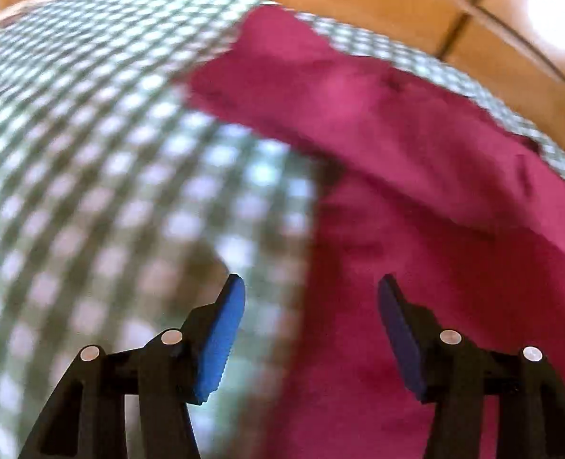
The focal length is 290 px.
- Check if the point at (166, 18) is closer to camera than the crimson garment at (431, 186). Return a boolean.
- False
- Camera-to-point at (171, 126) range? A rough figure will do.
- 7 inches.
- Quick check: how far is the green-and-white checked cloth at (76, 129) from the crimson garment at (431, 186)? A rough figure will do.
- 10 inches.
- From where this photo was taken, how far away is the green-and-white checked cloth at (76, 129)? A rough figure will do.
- 6 inches.
